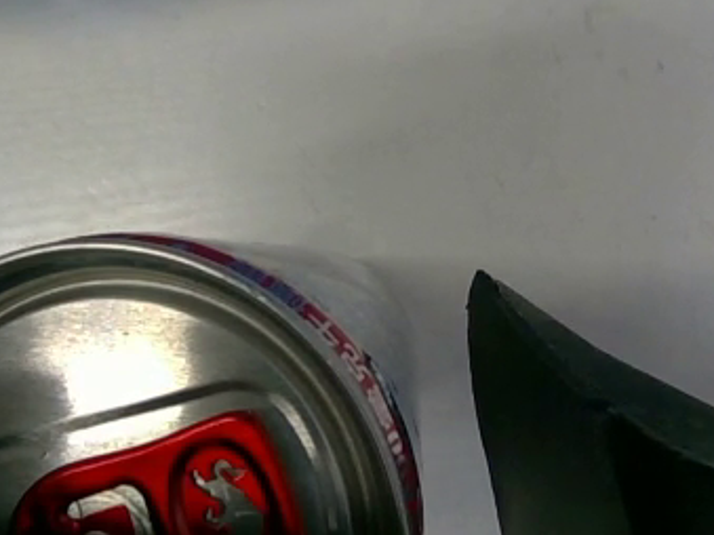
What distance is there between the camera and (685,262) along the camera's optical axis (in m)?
0.226

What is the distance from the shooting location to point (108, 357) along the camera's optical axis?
77mm

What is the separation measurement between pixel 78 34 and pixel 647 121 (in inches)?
6.33

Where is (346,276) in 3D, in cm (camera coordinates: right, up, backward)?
(-0.3, -0.2, -21.8)

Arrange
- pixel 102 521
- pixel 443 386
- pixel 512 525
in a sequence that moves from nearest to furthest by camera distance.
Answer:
pixel 102 521
pixel 512 525
pixel 443 386

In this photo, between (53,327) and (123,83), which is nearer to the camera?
(53,327)

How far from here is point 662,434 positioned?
8.2 centimetres

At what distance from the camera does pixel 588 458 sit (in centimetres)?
9.0

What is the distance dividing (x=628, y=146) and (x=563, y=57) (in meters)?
0.030

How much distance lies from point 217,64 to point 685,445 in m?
0.180

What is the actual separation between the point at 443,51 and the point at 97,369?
173 millimetres

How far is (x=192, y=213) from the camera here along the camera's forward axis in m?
0.226

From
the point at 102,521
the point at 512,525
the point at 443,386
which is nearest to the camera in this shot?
the point at 102,521

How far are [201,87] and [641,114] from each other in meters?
0.121

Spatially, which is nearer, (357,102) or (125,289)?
(125,289)

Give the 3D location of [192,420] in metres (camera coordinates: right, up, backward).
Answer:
(-0.015, -0.014, -0.076)

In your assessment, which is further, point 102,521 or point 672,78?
point 672,78

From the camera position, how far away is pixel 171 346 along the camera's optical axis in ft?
0.253

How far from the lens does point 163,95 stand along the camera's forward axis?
0.746ft

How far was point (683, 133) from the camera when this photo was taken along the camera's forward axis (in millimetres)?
227

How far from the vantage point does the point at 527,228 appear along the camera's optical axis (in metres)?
0.226

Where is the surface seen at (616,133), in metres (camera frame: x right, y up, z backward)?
(0.070, 0.037, -0.227)
